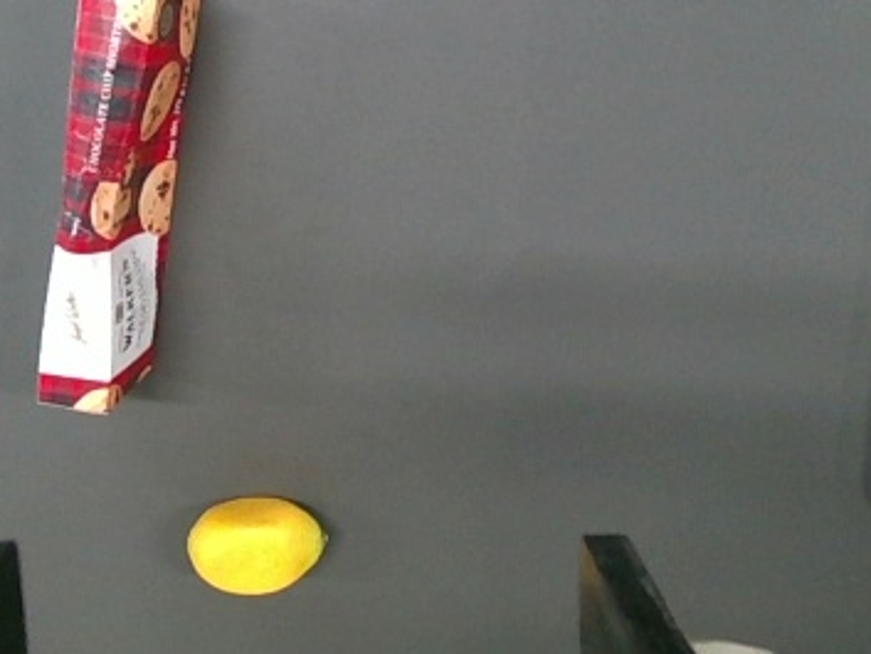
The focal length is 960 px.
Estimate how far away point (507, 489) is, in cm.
59.6
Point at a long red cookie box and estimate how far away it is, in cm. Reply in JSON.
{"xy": [117, 186], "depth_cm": 48.7}
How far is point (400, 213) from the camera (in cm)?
56.3
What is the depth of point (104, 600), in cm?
60.8
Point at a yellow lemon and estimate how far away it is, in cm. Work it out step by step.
Location: (255, 544)
Edge pixels: (186, 546), (326, 546)
Apparent size = 326 - 186 = 140 px
True size ≈ 8.4 cm
Distance from the camera = focal length × true size / apparent size = 960 × 8.4 / 140 = 57.6 cm
